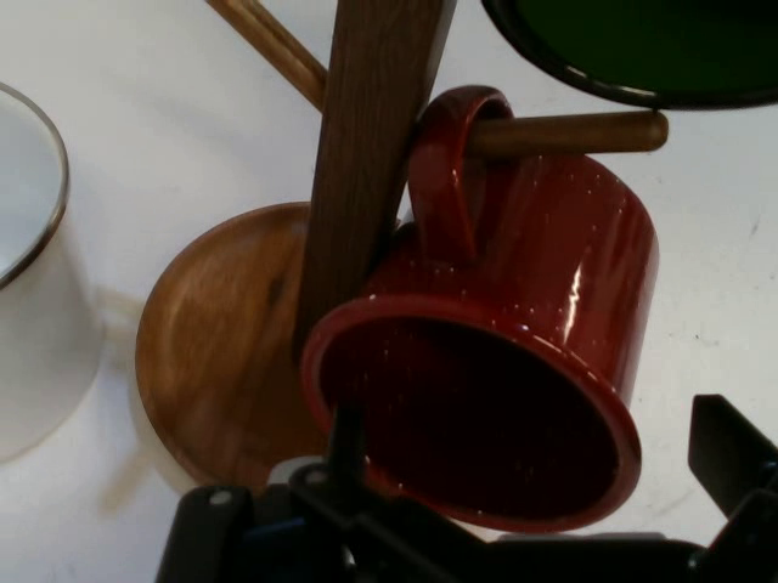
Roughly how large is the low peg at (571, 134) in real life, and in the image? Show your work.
Actual size ≈ 4.8 cm
Edges: (469, 139), (668, 130)
Size in the image = √((668 − 469)² + (139 − 130)²) = 199 px
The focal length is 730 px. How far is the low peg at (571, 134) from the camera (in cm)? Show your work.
Distance from the camera = focal length × actual size / size in the image = 730 × 4.8 / 199 = 17.6 cm
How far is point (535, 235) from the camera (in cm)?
20.0
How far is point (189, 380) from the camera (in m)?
0.287
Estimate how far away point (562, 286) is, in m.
0.192
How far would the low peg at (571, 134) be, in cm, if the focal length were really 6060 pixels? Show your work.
Distance from the camera = focal length × actual size / size in the image = 6060 × 4.8 / 199 = 146.2 cm
